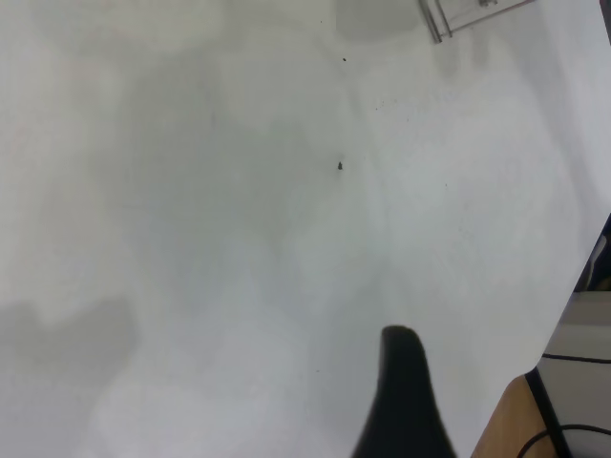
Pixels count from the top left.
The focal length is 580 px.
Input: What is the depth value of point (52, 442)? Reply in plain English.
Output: The photo places point (52, 442) at a depth of 22.0cm.
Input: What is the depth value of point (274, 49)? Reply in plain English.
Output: The photo places point (274, 49) at a depth of 31.6cm.
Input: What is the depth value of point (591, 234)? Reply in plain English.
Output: The photo places point (591, 234) at a depth of 62.3cm.
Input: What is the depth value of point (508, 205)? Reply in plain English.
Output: The photo places point (508, 205) at a depth of 49.3cm.
